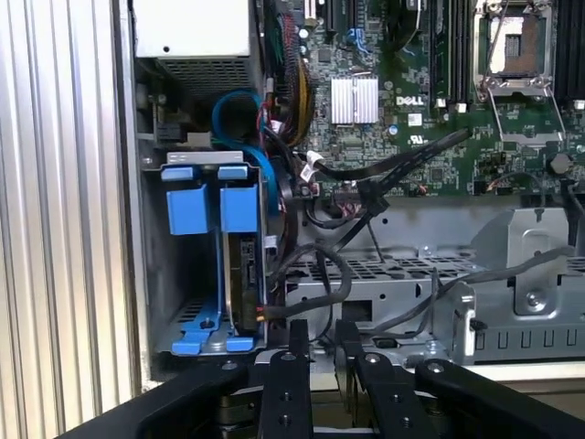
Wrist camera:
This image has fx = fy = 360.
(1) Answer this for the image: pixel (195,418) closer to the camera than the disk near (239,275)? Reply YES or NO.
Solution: YES
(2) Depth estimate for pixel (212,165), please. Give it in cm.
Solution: 21.3 cm
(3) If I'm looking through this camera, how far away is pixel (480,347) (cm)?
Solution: 28.4 cm
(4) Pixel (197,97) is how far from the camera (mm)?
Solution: 272 mm
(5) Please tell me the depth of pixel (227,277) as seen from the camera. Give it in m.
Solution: 0.225 m
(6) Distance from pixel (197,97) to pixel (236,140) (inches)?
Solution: 1.7 in
